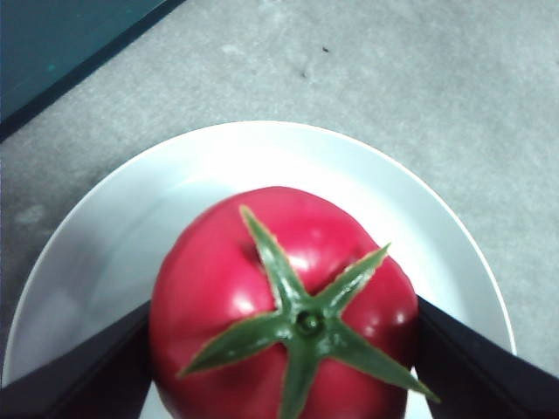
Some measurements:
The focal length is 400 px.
Work out how far point 120,136 is from the camera's viewpoint. [inches]
Answer:
Approximately 7.3 in.
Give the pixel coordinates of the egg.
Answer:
I can't answer that: there isn't an egg in the photo.
Give the pixel coordinates of the tomato.
Answer:
279,297
From the viewpoint of this shot, is the plate at 114,209 under 4.6 in away? Answer yes or no.
Answer:
No.
